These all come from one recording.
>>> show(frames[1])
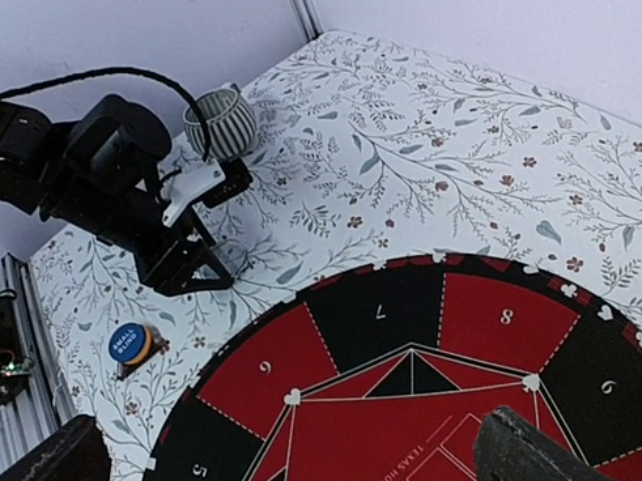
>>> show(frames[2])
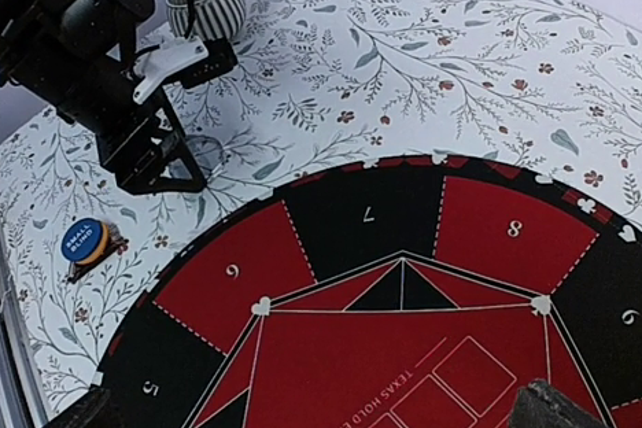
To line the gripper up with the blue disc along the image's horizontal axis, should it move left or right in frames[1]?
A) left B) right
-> A) left
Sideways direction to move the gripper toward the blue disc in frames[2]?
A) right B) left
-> B) left
